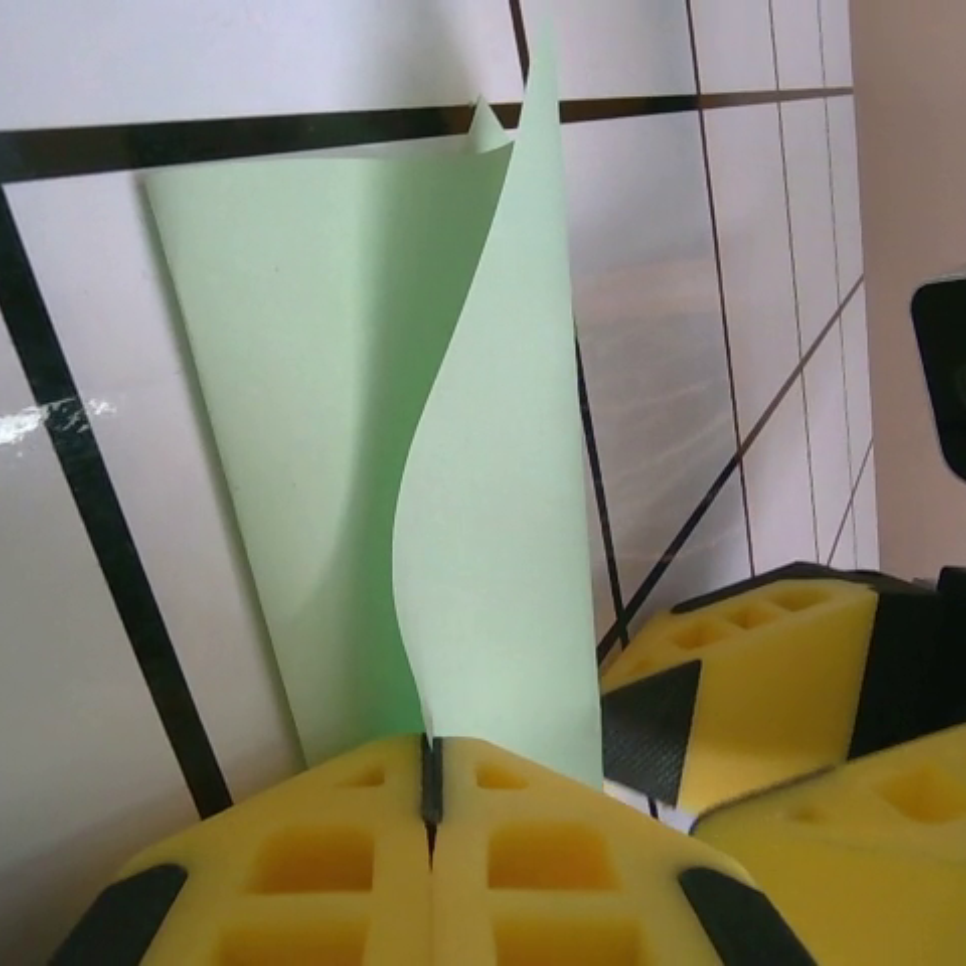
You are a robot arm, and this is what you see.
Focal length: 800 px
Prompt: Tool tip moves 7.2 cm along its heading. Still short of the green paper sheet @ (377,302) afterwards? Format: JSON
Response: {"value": false}

